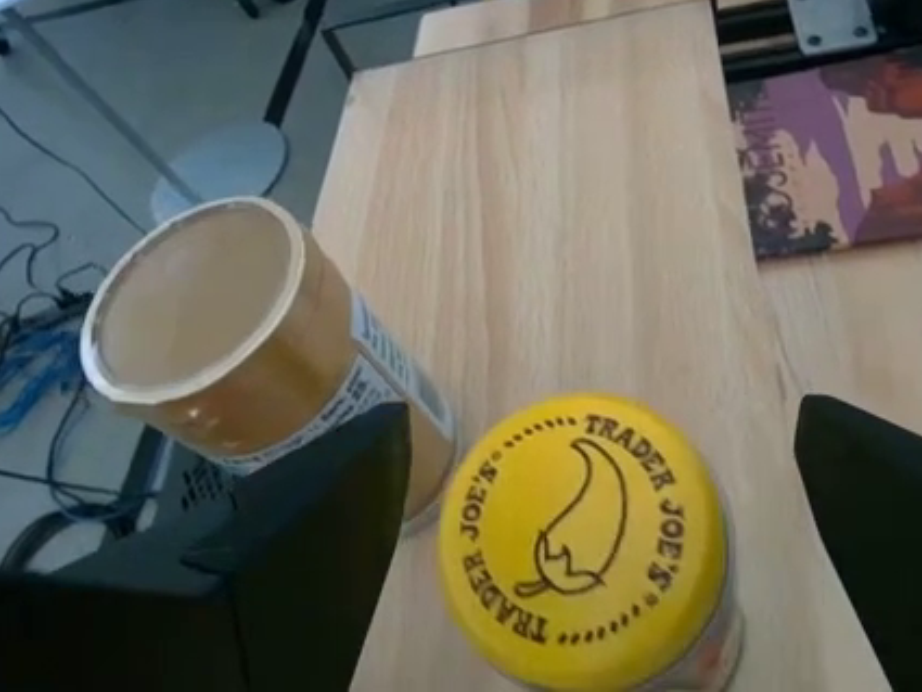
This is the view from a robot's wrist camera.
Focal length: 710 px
After spinning the image half a turn, is the tan-lidded jar near (237, 352) on the left-hand side? Answer in JSON.
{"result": "no"}
Suppose the yellow-lidded jar near (584, 547) and the tan-lidded jar near (237, 352) swapped positions. From the camera's view, which side of the yellow-lidded jar near (584, 547) would the tan-lidded jar near (237, 352) sit on, right or left? Answer in JSON.
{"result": "right"}
